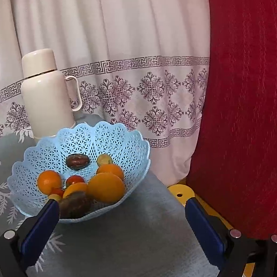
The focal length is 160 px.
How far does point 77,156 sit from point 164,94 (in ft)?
1.911

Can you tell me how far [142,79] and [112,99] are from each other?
0.646 feet

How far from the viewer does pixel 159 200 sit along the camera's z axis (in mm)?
204

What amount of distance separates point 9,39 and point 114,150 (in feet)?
1.893

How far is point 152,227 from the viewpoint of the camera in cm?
16.5

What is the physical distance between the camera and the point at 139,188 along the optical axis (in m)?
0.228

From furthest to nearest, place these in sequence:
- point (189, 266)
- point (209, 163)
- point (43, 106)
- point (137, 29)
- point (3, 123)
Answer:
point (209, 163), point (137, 29), point (3, 123), point (43, 106), point (189, 266)

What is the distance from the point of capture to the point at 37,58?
29.5 cm

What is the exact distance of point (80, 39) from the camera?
1.728 feet

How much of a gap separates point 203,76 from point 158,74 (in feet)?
1.246

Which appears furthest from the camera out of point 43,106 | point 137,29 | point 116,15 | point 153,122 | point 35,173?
point 153,122

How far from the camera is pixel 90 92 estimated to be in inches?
25.65

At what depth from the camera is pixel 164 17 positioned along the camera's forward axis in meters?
0.625

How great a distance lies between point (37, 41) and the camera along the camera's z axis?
455 mm

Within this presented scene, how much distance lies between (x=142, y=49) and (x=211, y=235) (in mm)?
727

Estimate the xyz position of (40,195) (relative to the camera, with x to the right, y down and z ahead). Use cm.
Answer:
(-14.7, 8.4, 20.2)

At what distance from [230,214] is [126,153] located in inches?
36.40

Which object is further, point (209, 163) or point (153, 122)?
point (209, 163)

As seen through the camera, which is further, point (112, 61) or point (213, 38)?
point (213, 38)

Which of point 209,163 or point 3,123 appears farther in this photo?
point 209,163

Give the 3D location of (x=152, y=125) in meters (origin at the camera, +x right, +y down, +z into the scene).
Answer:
(0.071, -0.066, 0.797)

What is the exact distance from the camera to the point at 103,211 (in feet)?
0.455

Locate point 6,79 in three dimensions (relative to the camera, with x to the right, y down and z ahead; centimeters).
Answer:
(-48.2, -23.9, 43.4)
